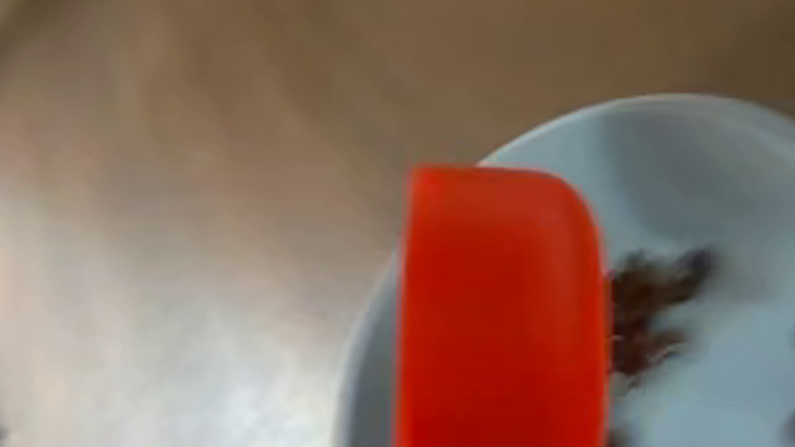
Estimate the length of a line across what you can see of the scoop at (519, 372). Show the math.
Real span ~ 2.3 cm
Opposite edges: (399, 366), (606, 378)
Span in pixels = sqrt((606 - 399)**2 + (378 - 366)**2) = 207 px
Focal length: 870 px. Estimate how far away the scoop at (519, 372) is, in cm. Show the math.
Distance = focal length * real span / span in pixels = 870 * 2.3 / 207 = 9.7 cm
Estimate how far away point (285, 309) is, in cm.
37.4
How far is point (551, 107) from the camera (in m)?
0.32
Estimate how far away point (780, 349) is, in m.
0.18
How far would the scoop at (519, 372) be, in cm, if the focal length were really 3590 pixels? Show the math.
Distance = focal length * real span / span in pixels = 3590 * 2.3 / 207 = 39.9 cm
